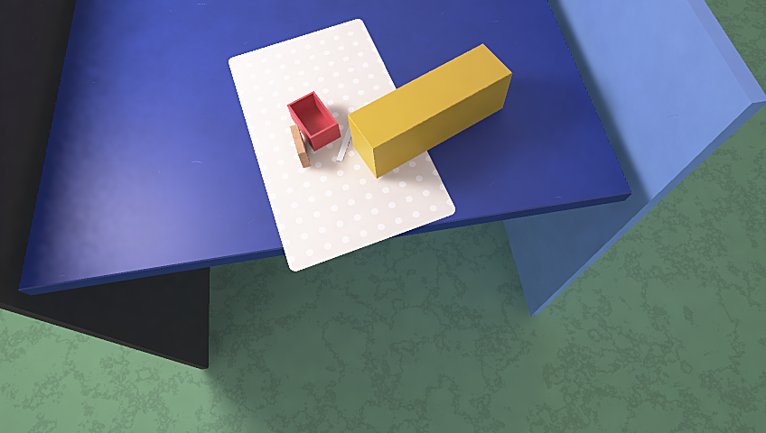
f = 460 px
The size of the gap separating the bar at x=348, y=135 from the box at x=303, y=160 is 4.3 cm.
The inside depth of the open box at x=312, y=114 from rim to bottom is 3.4 cm.
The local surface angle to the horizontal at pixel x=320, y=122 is 1 deg.
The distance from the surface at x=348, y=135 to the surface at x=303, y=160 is 9.1 cm.
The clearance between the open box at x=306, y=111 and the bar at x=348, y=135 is 0.7 cm.
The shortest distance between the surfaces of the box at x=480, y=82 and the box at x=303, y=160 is 7.7 cm.
